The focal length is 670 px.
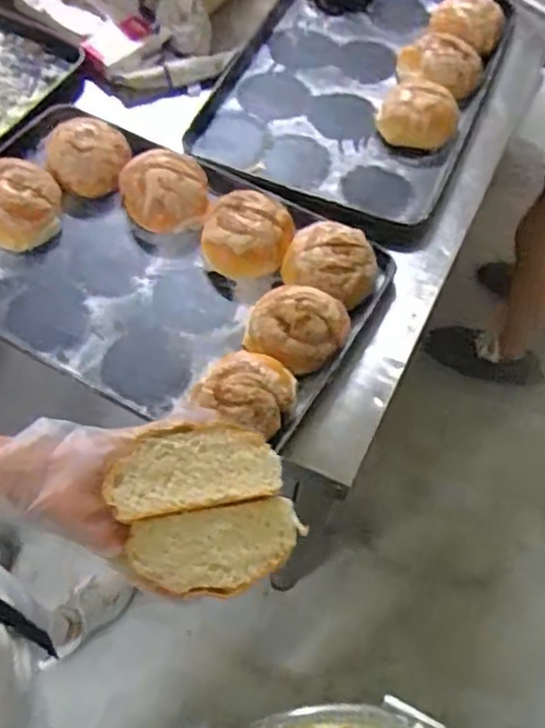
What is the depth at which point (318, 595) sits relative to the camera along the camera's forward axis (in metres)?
1.390

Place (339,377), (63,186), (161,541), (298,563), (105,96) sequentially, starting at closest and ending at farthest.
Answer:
(161,541)
(339,377)
(63,186)
(105,96)
(298,563)

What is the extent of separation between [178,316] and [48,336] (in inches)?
6.58

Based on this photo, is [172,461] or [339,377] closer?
[172,461]

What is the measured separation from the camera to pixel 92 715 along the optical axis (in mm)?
1242

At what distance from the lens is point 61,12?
112.4cm

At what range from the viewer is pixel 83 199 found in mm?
973

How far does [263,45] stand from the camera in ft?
3.792

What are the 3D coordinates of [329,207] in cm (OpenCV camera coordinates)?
(8.0, -21.8, 98.4)

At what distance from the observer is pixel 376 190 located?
1.022 m

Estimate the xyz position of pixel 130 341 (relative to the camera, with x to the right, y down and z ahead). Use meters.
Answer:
(-0.185, -0.026, 0.873)

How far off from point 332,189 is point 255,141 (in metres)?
0.151

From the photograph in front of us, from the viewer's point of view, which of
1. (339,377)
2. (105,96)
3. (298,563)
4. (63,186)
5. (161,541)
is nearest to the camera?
(161,541)

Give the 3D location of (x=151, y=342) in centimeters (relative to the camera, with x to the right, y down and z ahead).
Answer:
(-15.8, -2.5, 87.3)

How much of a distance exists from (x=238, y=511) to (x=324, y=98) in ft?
2.750

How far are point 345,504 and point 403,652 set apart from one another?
0.340m

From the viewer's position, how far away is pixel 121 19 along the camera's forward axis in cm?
113.3

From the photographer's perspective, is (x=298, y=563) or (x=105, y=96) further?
(x=298, y=563)

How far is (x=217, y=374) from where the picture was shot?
2.606ft

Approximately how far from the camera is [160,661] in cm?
133.0

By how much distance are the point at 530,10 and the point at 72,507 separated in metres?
1.163

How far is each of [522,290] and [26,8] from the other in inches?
47.49

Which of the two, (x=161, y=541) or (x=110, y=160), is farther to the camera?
(x=110, y=160)
